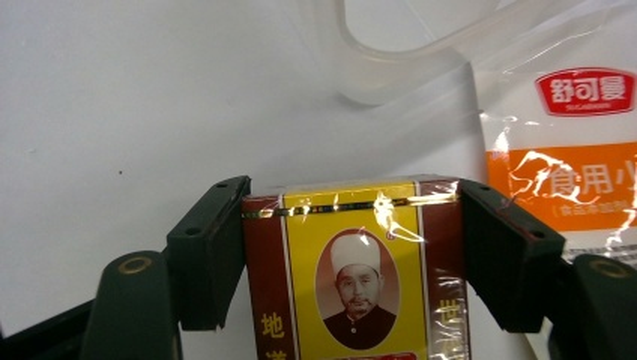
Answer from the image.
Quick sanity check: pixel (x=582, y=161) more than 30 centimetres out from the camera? No.
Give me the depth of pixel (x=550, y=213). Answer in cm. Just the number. 14.0
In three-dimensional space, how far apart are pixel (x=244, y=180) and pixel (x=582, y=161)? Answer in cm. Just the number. 14.6
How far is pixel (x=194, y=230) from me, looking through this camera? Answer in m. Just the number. 0.070
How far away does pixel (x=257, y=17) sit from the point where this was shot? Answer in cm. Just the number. 16.7
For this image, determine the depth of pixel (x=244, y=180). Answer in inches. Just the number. 3.8
